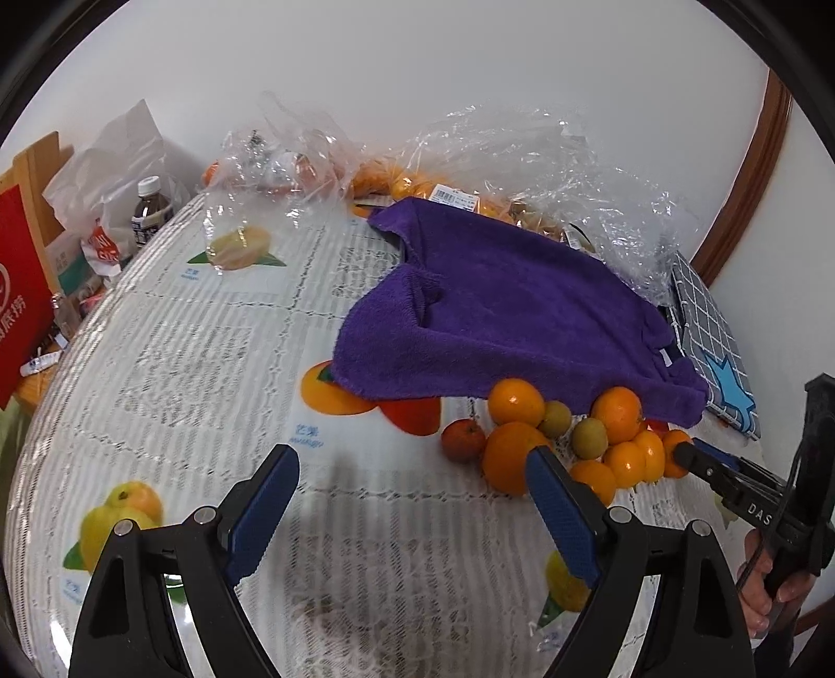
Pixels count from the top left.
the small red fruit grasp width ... 25 millimeters
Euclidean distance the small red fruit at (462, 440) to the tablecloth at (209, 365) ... 154 millimeters
